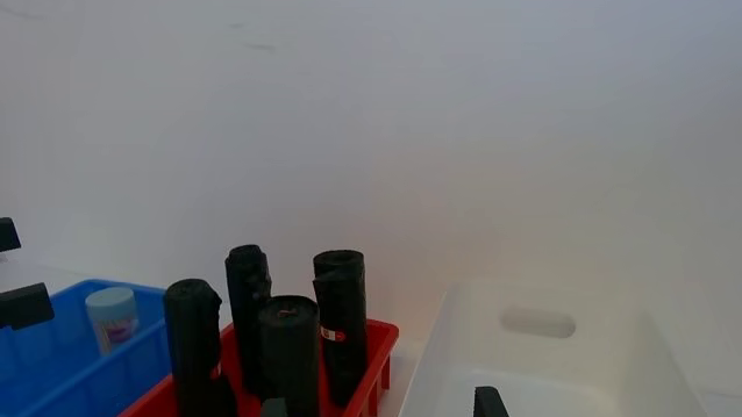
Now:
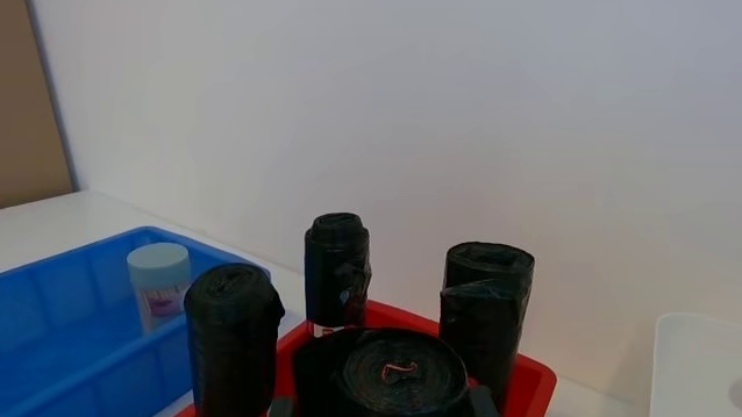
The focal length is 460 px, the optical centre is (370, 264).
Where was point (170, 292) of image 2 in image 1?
[124, 322]
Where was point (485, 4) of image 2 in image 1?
[323, 101]
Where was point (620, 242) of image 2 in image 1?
[431, 241]
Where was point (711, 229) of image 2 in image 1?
[476, 226]
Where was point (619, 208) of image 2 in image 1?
[426, 220]
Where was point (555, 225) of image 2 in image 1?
[392, 236]
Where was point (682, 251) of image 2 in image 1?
[465, 242]
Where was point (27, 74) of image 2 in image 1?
out of view
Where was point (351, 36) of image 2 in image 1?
[237, 123]
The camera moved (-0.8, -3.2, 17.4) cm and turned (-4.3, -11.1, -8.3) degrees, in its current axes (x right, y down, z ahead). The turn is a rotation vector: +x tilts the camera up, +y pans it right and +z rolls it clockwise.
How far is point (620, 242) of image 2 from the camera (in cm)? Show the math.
Match in image 1: (431, 241)
Lens distortion: small
With the camera's turn undone = (431, 241) rotated by (4.3, 11.1, 8.3) degrees = (531, 221)
Disparity in x = 531 − 620 = -89 px
Pixels from centre = 531 − 370 = 161 px
Depth = (focal length × move right − pixels from centre × move ahead) ÷ disparity = (460 × (-0.8) − 161 × 17.4) ÷ (-89) = (-368 − 2801.4) ÷ (-89) = -3169.4 ÷ (-89) = 35.6 cm
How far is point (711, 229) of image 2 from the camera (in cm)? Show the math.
Match in image 1: (476, 226)
Lens distortion: small
With the camera's turn undone = (476, 226) rotated by (4.3, 11.1, 8.3) degrees = (584, 211)
Disparity in x = 584 − 711 = -127 px
Pixels from centre = 584 − 370 = 214 px
Depth = (focal length × move right − pixels from centre × move ahead) ÷ disparity = (460 × (-0.8) − 214 × 17.4) ÷ (-127) = (-368 − 3723.6) ÷ (-127) = -4091.6 ÷ (-127) = 32.2 cm
